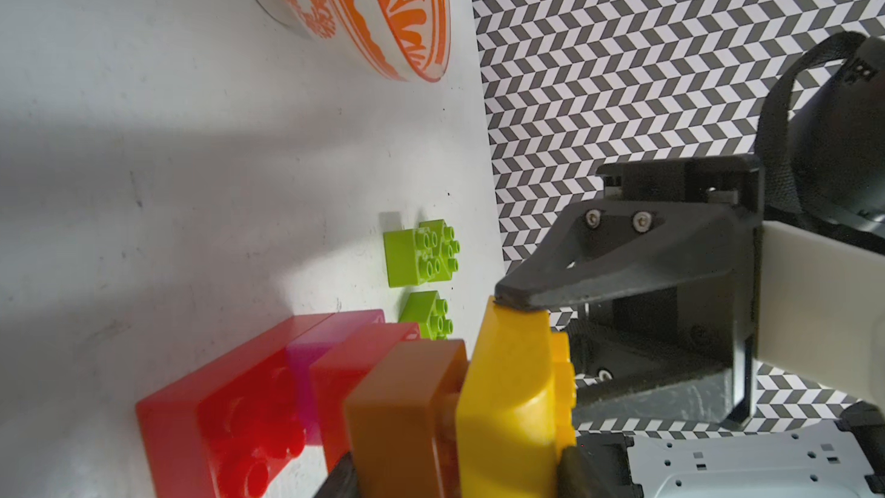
Question: If you packed items into a bag while scanning the picture left to right, would the orange-brown brick located at (406, 453) go in after the red brick located at (214, 441)?
Answer: yes

Question: If I want a cropped picture showing the red brick located at (214, 441) without the orange-brown brick located at (406, 453), should I cut from the right or left side?
Answer: right

